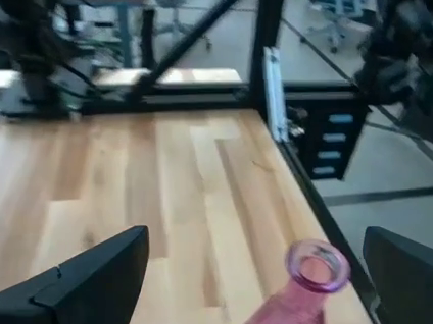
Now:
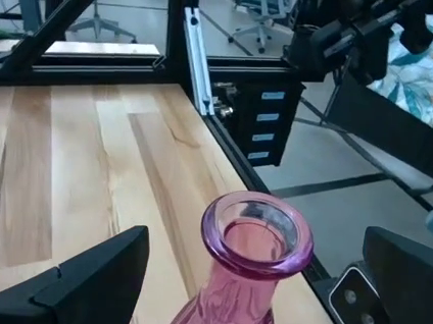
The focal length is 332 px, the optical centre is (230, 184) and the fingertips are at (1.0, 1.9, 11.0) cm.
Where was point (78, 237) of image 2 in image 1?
[184, 244]
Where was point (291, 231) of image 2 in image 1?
[338, 267]
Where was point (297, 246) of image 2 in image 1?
[339, 276]
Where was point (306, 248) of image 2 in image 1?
[343, 277]
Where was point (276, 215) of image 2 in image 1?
[331, 257]
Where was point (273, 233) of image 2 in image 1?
[328, 266]
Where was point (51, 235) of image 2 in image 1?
[166, 240]
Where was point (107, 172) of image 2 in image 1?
[202, 191]
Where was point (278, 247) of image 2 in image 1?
[329, 275]
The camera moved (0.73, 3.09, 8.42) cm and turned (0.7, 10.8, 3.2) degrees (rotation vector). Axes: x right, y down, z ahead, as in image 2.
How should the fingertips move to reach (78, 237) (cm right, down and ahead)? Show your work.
In image 1: (184, 244)
Lens distortion: small
Corrected for the turn = (184, 244) rotated by (-0.7, -10.8, -3.2) degrees = (121, 255)
Disparity in x = 121 - 78 = 43 px
Pixels from centre = 121 - 230 = -109 px
Depth = (focal length * move right - pixels from centre * move ahead) / disparity = (332 * 0.73 - (-109) * 8.42) / 43 = (242.36 - (-917.78)) / 43 = 1160.14 / 43 = 27.0 cm
Right of the camera: about -12.5 cm
Down from the camera: about 4.4 cm
From the fingertips = (right, down, depth) - fingertips = (-12.5, 4.4, 27.0) - (1.0, 1.9, 11.0) = (-13.5, 2.5, 16.0) cm
Between the fingers? no
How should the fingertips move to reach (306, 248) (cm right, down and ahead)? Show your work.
In image 1: (343, 277)
Lens distortion: small, but the parallax is too slight for a reliable depth
Estimated depth: about 9.7 cm
Right of the camera = (x - centre x) * depth / focal length = (306 - 230) * 9.7 / 332 = 2.2 cm
Down from the camera = (y - centre y) * depth / focal length = (248 - 184) * 9.7 / 332 = 1.9 cm
From the fingertips = (right, down, depth) - fingertips = (2.2, 1.9, 9.7) - (1.0, 1.9, 11.0) = (1.2, 0.0, -1.3) cm
Between the fingers? yes
